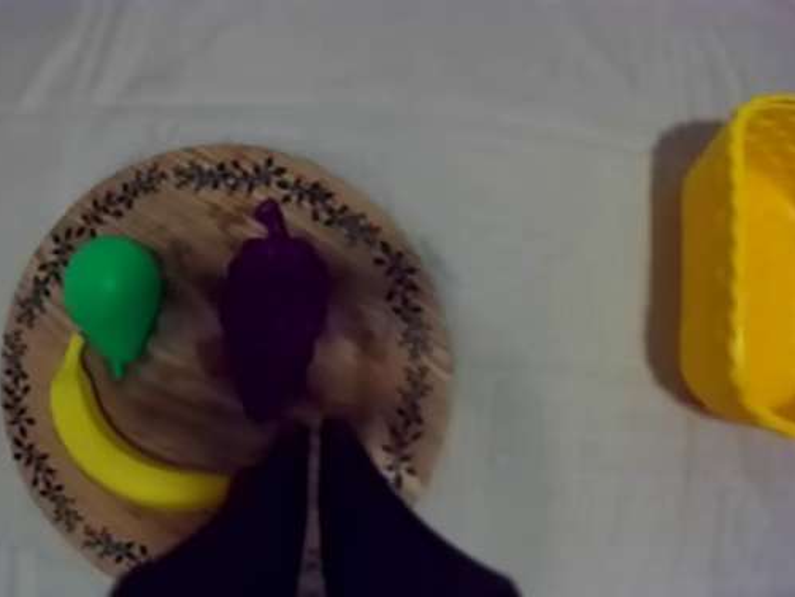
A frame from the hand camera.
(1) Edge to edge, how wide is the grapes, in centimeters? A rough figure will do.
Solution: Roughly 6 centimetres.
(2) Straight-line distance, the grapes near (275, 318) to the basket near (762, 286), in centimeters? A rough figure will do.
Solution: Roughly 36 centimetres.
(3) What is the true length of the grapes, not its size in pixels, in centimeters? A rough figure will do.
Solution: Roughly 11 centimetres.
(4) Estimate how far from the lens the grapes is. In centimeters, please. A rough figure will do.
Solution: Roughly 35 centimetres.
